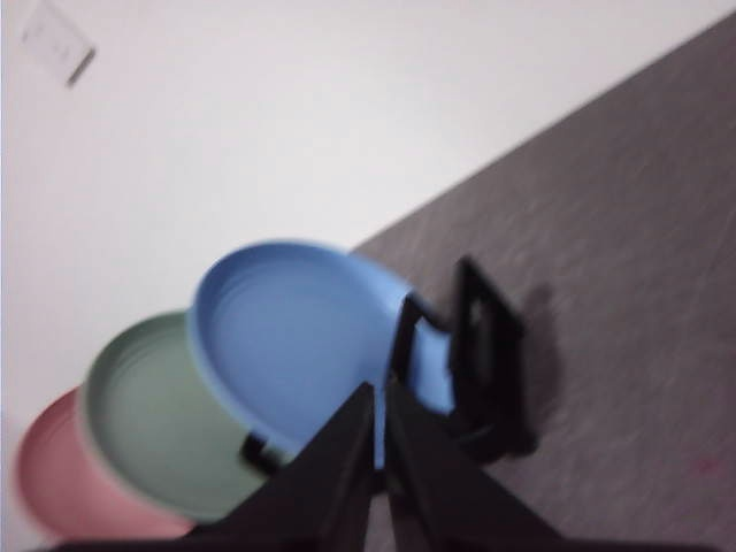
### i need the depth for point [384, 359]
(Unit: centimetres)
Approximately 40.5 cm.

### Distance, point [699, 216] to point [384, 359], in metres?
Around 0.245 m, point to point.

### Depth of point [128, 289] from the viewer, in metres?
Close to 1.049 m.

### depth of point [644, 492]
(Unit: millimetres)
245 mm, roughly.

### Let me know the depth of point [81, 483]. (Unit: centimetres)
Its depth is about 48.5 cm.

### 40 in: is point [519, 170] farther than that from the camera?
no

